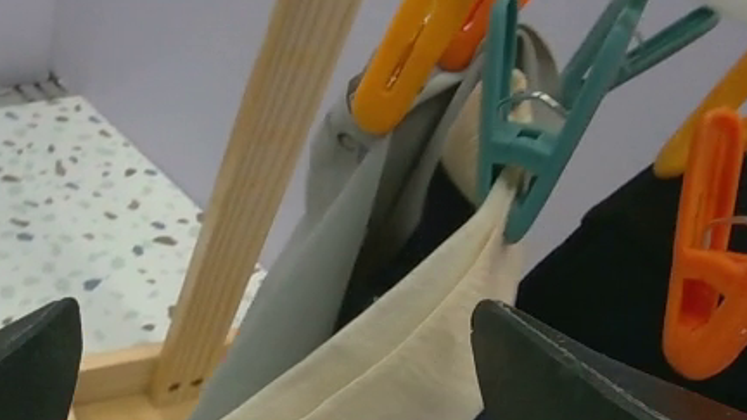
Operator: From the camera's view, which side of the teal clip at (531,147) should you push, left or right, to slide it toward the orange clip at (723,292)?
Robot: Left.
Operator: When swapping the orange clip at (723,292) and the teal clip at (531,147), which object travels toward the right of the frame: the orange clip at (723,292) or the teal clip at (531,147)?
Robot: The teal clip.
